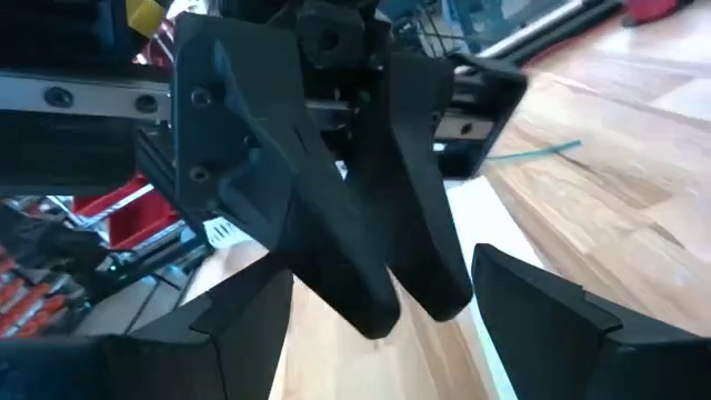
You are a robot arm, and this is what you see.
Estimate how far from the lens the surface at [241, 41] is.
90 mm
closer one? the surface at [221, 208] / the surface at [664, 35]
the surface at [221, 208]
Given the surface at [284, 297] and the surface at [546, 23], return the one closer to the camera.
the surface at [284, 297]
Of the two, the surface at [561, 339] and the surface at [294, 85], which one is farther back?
the surface at [294, 85]
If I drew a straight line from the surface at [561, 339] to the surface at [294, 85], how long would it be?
83 mm
